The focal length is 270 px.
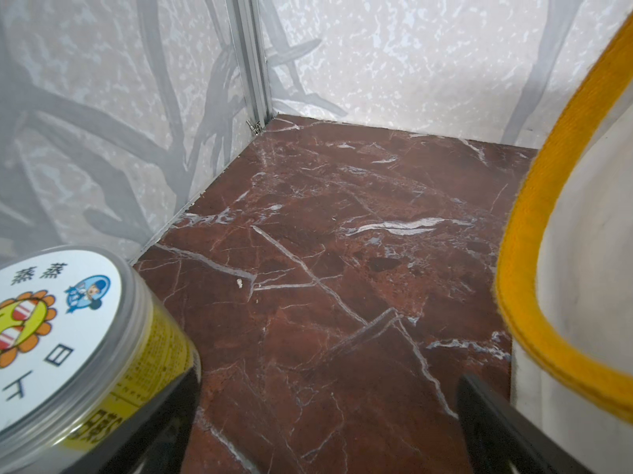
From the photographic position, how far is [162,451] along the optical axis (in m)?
0.083

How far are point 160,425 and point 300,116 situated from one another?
1.334ft

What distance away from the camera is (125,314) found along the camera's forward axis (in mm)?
112

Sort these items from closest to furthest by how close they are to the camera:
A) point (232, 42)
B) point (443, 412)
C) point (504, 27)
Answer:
point (443, 412) < point (504, 27) < point (232, 42)

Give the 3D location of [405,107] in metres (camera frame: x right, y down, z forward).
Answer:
(0.135, -0.183, 0.395)

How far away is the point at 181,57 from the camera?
31.2 cm

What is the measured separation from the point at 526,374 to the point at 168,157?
38.7 cm

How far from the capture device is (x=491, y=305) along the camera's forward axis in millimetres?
197

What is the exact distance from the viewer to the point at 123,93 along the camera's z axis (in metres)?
0.262

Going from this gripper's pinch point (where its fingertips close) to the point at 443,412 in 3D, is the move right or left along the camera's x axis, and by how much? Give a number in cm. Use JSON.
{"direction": "right", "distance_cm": 7.1}

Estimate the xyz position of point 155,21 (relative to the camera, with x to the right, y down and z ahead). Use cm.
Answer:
(-16.4, -20.6, 27.6)

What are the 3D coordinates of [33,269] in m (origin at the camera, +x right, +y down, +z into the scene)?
(-0.129, 0.014, 0.126)

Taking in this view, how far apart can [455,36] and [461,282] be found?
296 mm

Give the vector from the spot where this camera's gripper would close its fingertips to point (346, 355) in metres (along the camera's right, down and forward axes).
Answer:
(0.017, 0.025, 0.083)

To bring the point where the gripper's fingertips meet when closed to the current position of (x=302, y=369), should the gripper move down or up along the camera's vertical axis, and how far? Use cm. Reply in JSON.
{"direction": "down", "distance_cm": 3.1}

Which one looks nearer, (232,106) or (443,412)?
(443,412)

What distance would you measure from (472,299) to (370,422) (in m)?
0.116

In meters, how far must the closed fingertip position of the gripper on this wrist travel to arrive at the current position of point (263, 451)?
0.086

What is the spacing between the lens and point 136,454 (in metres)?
0.069

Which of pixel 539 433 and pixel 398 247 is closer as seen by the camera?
pixel 539 433

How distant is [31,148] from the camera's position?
20.9 centimetres

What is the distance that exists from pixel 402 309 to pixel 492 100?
0.325m

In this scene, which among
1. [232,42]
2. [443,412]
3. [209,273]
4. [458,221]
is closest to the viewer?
[443,412]

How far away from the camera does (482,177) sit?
300 millimetres

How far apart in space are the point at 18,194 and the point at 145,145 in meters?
0.113

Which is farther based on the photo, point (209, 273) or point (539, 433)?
point (209, 273)

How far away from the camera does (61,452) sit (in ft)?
0.300
